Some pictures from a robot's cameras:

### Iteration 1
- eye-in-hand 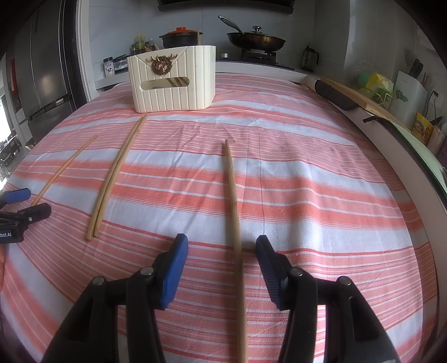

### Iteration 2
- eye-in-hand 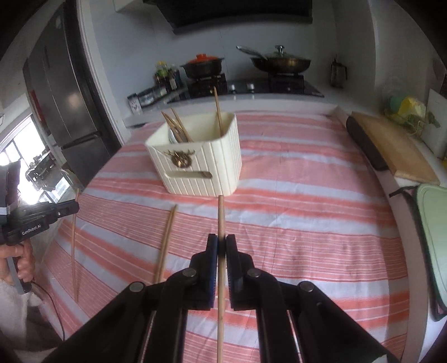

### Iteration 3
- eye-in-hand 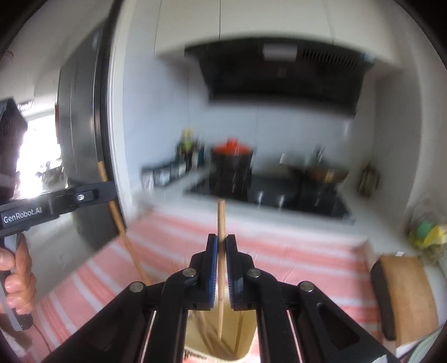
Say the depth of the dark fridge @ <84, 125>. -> 674 mm.
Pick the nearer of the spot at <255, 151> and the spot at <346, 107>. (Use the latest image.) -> The spot at <346, 107>.
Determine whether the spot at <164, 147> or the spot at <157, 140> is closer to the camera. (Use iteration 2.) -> The spot at <164, 147>.
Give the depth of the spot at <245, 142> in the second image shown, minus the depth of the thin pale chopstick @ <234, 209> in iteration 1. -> 317 mm.
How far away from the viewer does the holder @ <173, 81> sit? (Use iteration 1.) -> 245 mm.
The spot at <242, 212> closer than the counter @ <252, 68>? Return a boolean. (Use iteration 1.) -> True
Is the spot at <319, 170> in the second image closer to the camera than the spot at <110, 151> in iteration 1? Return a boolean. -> False
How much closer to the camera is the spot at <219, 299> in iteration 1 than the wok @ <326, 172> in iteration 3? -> 491 mm.
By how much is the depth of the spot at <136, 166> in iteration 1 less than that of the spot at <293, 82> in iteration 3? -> 504 mm.
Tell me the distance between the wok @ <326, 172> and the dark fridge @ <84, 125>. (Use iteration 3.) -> 1224 mm.
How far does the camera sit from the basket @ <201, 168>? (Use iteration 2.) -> 288 mm.
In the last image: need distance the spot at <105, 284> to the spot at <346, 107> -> 1259 mm.
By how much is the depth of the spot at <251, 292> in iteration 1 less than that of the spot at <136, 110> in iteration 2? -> 679 mm.
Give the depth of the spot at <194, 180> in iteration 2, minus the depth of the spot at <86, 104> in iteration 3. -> -293 mm.
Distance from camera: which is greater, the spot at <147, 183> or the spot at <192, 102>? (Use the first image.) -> The spot at <192, 102>.
